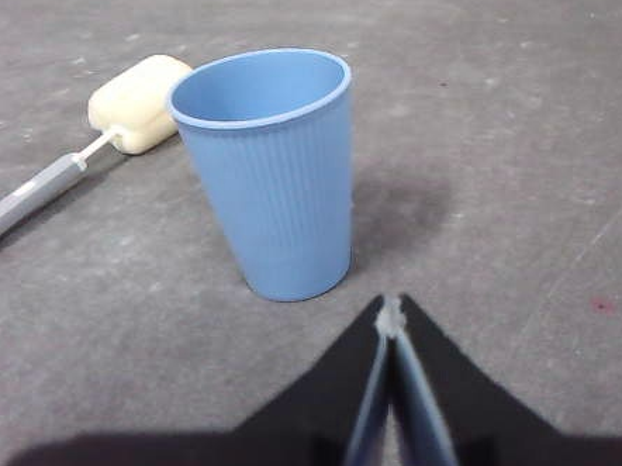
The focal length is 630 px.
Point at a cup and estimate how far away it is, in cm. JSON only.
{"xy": [261, 154], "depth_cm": 26.1}
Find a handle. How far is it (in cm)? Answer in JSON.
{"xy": [66, 169], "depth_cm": 40.9}
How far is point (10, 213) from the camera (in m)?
0.38
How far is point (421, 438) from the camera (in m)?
0.09
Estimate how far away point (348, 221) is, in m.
0.32
